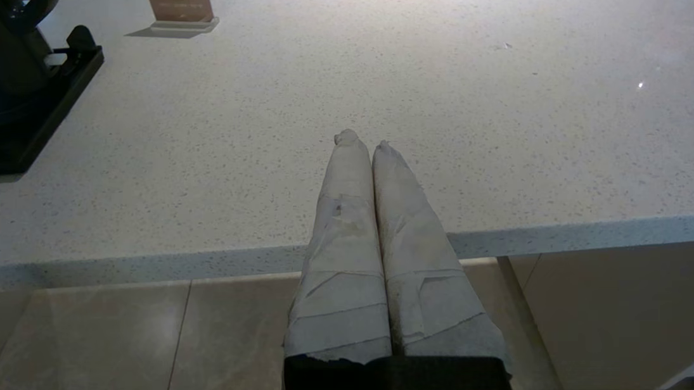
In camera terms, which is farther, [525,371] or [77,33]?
[525,371]

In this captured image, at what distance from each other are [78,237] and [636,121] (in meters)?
0.539

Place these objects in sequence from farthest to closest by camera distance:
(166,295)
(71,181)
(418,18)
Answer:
(166,295) → (418,18) → (71,181)

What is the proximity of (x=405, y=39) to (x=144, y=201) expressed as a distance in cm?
39.2

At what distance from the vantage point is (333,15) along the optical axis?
0.615 metres

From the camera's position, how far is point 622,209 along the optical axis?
0.344m

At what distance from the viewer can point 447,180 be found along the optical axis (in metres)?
0.367

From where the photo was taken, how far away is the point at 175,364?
3.888 feet

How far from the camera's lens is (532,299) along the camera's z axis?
1.112 metres

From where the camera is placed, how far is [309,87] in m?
0.479

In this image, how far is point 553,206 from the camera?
345mm

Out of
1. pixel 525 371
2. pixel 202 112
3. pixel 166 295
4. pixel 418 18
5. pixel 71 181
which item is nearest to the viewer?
pixel 71 181

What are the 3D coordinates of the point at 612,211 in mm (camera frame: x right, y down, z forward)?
(219, 14, 342)

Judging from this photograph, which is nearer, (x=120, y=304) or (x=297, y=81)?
(x=297, y=81)

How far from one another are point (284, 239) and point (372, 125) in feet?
0.538

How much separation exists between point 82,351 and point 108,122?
107.5cm

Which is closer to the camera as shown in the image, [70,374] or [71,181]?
[71,181]

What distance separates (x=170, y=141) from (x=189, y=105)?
66 millimetres

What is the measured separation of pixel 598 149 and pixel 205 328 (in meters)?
1.197

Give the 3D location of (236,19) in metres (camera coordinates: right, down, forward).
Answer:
(-0.172, -0.271, 0.616)

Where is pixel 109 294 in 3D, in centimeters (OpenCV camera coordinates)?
(-78.2, 32.8, 131.5)

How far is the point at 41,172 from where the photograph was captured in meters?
0.388

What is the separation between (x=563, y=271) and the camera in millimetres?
938
